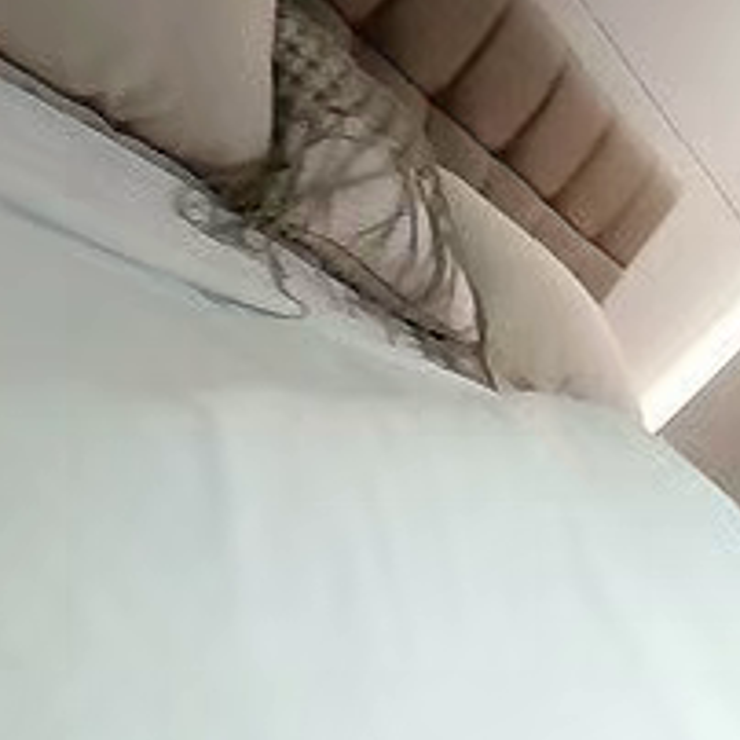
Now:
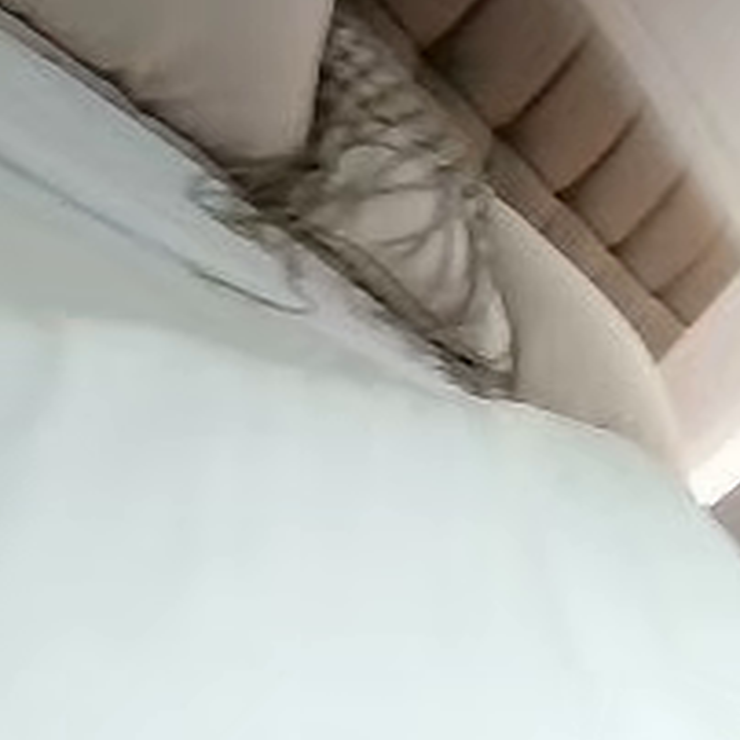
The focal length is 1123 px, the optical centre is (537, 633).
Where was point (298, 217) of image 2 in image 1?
[275, 219]
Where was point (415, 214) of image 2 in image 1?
[381, 202]
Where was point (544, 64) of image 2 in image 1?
[472, 29]
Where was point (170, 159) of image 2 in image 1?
[153, 177]
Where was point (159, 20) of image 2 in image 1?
[125, 40]
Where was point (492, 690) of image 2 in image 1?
[579, 674]
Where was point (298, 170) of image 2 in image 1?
[270, 172]
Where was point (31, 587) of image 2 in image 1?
[248, 647]
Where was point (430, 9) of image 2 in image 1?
out of view
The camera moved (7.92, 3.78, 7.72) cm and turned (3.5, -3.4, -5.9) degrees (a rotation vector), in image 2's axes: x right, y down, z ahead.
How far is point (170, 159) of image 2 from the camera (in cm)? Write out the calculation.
Same point in image 1: (153, 177)
Lens distortion: small
Corrected for the turn = (153, 177) rotated by (-3.5, 3.4, 5.9) degrees = (277, 230)
Disparity in x = 277 − 170 = 107 px
Pixels from centre = 277 − 537 = -260 px
Depth = (focal length × move right − pixels from centre × move ahead) ÷ disparity = (1123 × 7.92 − (-260) × 7.72) ÷ 107 = (8894.16 − (-2007.2)) ÷ 107 = 10901.36 ÷ 107 = 101.9 cm
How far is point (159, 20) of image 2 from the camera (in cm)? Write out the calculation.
Same point in image 1: (125, 40)
Lens distortion: small
Corrected for the turn = (125, 40) rotated by (-3.5, 3.4, 5.9) degrees = (266, 101)
Disparity in x = 266 − 159 = 107 px
Pixels from centre = 266 − 537 = -271 px
Depth = (focal length × move right − pixels from centre × move ahead) ÷ disparity = (1123 × 7.92 − (-271) × 7.72) ÷ 107 = (8894.16 − (-2092.12)) ÷ 107 = 10986.28 ÷ 107 = 102.7 cm
